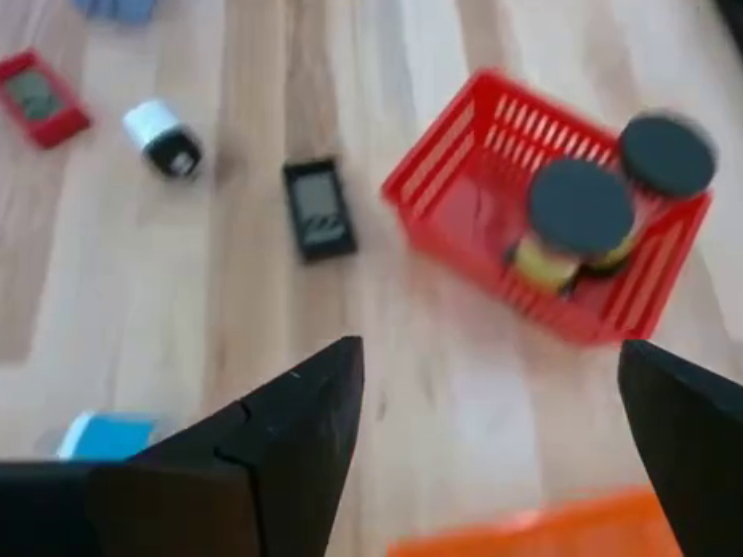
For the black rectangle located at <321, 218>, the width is 3.1 centimetres.
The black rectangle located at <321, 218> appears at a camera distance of 30.8 centimetres.
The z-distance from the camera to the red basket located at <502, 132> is 33.3 centimetres.
